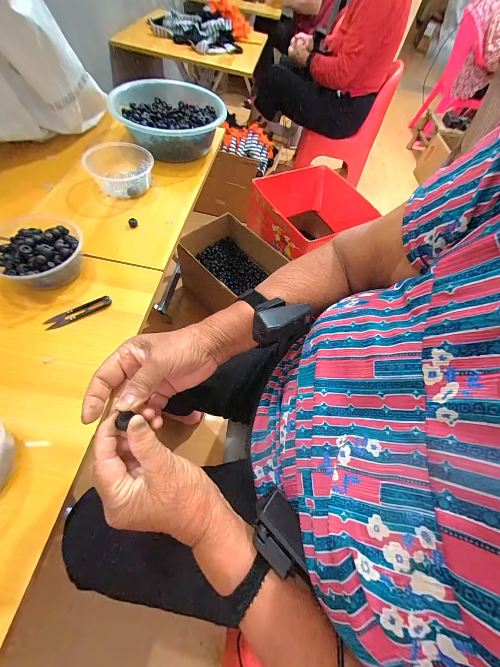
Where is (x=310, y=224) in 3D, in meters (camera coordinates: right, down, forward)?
(0.280, -0.501, 1.166)

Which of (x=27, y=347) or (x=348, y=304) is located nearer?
(x=348, y=304)

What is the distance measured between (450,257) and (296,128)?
73.32 inches

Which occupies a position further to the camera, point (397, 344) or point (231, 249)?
point (231, 249)

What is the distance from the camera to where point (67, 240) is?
44.2 cm

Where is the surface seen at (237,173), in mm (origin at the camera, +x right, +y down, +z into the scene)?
(-54, -703, 1111)

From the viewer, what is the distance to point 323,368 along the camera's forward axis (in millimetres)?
228

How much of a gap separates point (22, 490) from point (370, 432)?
0.40 m

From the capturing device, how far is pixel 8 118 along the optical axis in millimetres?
538

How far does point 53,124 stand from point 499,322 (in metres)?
0.86

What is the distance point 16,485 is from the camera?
30.3 cm

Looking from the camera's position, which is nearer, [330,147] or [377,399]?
[377,399]

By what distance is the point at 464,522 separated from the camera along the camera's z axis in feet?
0.41

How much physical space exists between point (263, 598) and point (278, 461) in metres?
0.10

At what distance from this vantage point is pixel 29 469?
1.026 ft

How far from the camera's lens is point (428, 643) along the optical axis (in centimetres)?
12.4

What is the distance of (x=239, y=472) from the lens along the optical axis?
0.40 m

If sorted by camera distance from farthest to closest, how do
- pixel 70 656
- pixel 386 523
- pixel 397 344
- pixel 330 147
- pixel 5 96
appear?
1. pixel 330 147
2. pixel 70 656
3. pixel 5 96
4. pixel 397 344
5. pixel 386 523

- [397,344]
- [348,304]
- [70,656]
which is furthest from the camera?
[70,656]

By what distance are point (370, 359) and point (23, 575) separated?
41.2cm

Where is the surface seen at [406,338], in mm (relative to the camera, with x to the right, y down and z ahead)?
(108, 3, 175)

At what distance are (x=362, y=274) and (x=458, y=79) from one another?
2.42m

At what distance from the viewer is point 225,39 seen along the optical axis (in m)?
1.06
